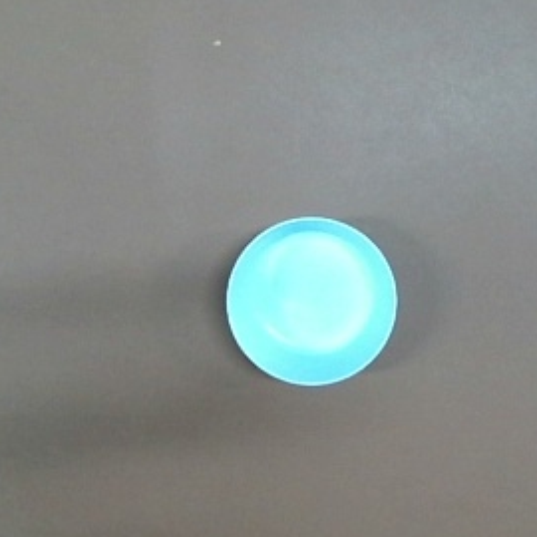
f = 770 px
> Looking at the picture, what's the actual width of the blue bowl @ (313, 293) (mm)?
About 126 millimeters across.
